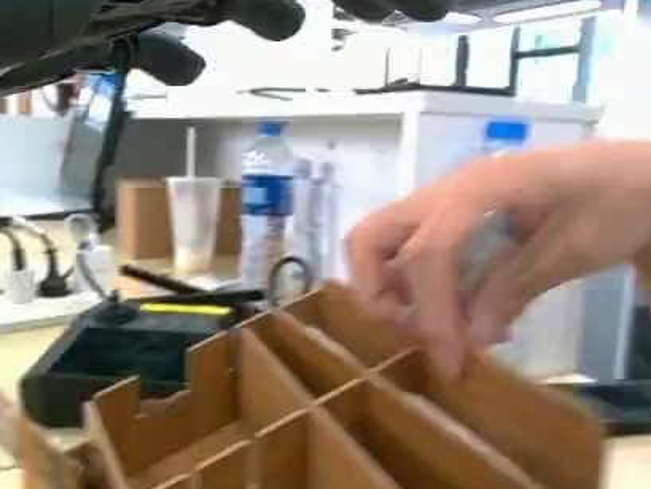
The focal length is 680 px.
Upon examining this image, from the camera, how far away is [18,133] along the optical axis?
1595mm

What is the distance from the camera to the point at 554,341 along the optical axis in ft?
2.042

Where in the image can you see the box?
(323, 478)

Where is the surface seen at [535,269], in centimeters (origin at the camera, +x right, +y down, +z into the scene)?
(8.1, 1.0, 26.9)

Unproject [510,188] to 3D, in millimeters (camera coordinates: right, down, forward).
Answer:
(70, -21, 265)

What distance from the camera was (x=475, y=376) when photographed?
253mm

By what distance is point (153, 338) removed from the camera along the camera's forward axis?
0.519 m

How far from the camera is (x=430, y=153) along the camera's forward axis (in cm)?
53.6

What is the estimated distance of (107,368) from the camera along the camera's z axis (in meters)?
0.493

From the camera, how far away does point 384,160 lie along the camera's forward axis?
853 mm

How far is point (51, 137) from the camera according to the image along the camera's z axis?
1.629 metres

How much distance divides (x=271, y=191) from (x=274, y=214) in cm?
2.6

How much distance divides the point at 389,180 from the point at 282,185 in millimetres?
139

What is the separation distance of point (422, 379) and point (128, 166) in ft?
3.733
